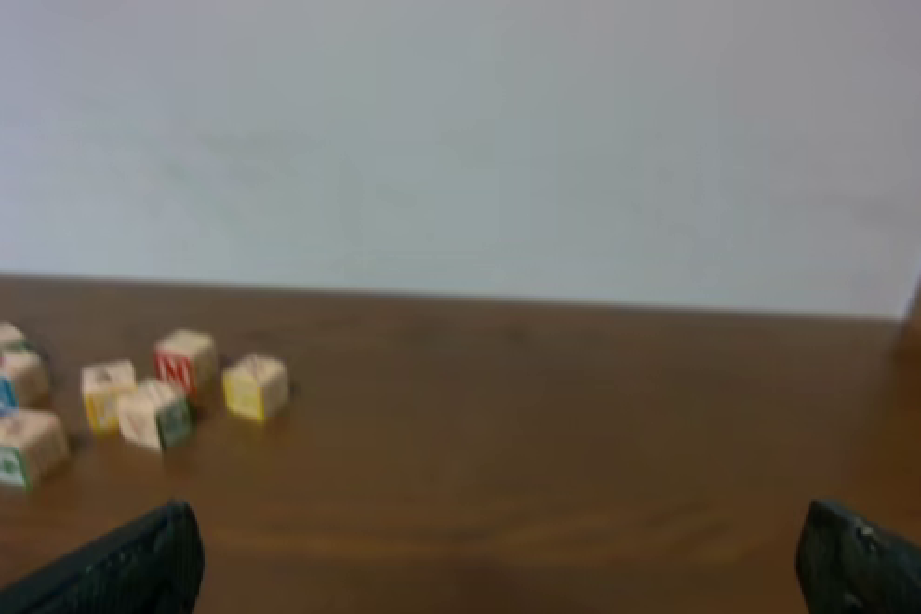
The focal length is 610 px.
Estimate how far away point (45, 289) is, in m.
0.567
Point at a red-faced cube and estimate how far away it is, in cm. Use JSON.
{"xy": [186, 354], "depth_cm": 42.9}
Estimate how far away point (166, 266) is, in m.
0.597
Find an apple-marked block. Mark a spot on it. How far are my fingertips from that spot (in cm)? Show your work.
Where the fingertips would meet: pixel (488, 553), depth ≈ 9.5 cm
Apple-marked block: pixel (108, 378), depth ≈ 39.5 cm
Forward = object depth − fingertip depth = 39.5 − 9.5 = 30.0 cm
Right of the fingertips ≈ -25.1 cm
Down from the fingertips ≈ -0.4 cm
Straight-line distance = √(forward² + right² + down²) = √(30.0² + (-25.1)² + (-0.4)²) = 39.1 cm
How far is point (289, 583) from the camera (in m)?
0.304
